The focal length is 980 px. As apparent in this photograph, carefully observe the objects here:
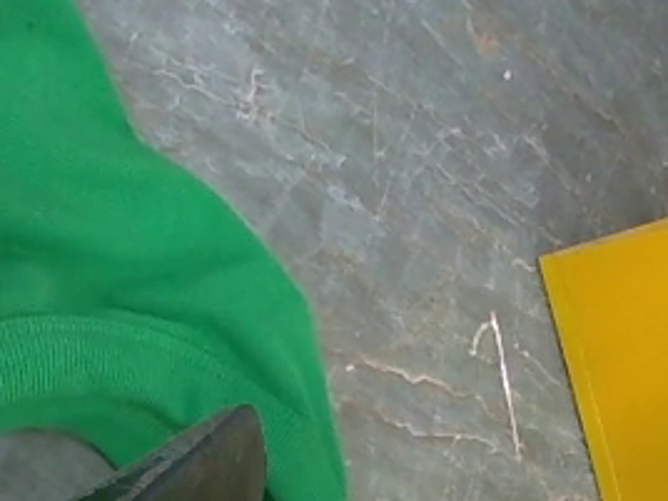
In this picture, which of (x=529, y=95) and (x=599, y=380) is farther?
(x=529, y=95)

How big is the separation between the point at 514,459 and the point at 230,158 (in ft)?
0.61

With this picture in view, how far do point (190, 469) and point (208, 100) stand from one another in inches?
10.76

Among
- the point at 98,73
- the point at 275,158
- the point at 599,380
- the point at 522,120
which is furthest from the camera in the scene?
the point at 522,120

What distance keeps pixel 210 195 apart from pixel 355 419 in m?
0.11

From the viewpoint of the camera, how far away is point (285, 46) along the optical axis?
40.5cm

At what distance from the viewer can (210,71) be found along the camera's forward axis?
1.253 feet

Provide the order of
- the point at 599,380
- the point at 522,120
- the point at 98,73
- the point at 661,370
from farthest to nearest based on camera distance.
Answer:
the point at 522,120
the point at 599,380
the point at 661,370
the point at 98,73

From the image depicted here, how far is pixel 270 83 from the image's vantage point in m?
0.40

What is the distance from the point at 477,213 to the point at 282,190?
10.5cm

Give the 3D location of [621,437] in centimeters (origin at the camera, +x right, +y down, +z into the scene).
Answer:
(13.8, 9.0, 44.9)

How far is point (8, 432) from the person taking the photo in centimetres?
31.4

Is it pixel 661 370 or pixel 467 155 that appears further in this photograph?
pixel 467 155

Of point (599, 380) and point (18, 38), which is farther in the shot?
point (599, 380)

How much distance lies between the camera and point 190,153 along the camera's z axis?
0.37m

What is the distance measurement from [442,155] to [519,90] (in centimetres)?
7.1

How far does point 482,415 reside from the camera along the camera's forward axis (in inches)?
16.93

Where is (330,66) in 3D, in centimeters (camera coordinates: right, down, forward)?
(0.0, -7.6, 41.6)

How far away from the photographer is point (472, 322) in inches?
17.23

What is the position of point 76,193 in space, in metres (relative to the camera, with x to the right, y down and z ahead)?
(-0.074, -0.016, 0.305)

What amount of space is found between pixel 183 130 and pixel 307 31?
7.7cm

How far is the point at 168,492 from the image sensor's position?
11.2 cm

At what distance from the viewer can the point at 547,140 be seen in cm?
49.1
